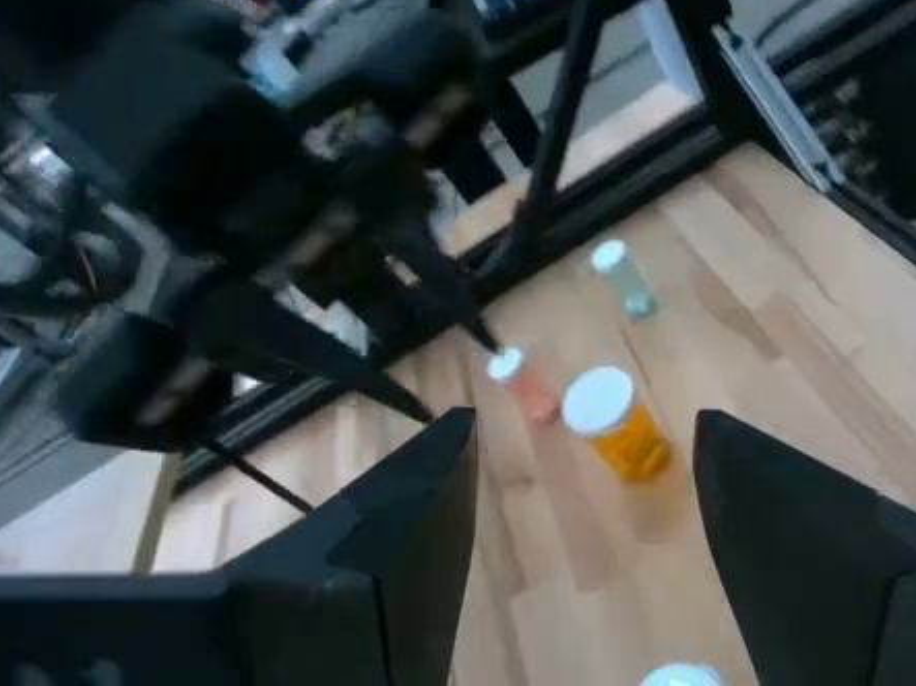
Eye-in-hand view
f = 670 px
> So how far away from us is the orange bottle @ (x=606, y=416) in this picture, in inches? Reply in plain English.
Measured from the camera, the orange bottle @ (x=606, y=416) is 14.7in away.
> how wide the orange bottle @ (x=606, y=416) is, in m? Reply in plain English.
For the orange bottle @ (x=606, y=416), the width is 0.037m.
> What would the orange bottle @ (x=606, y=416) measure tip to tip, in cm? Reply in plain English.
The maximum extent of the orange bottle @ (x=606, y=416) is roughly 7.7cm.
